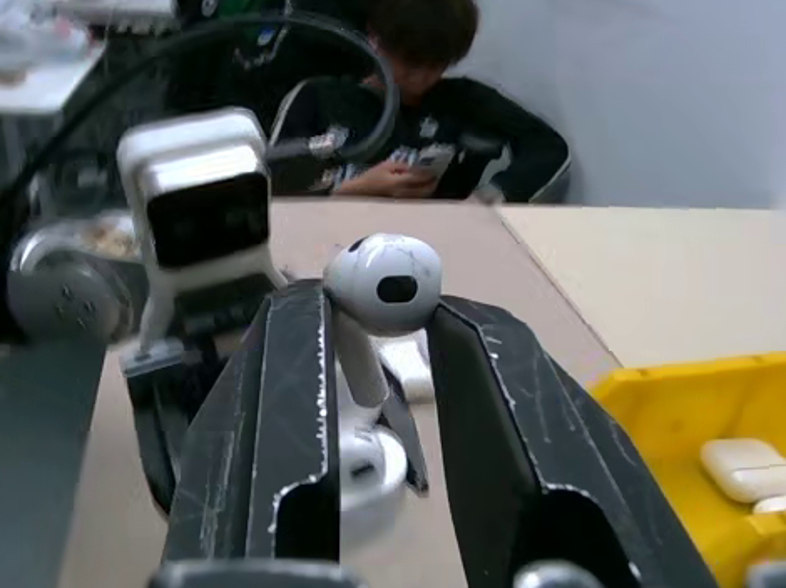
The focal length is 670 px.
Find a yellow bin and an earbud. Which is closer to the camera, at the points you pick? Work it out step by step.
Yellow bin: at (770, 396), depth ≈ 41.1 cm
Earbud: at (383, 279), depth ≈ 9.3 cm
Depths: 9.3 < 41.1
Closer to the camera: earbud
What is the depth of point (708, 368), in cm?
39.3
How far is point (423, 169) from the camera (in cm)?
120.0
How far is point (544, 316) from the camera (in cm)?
56.0
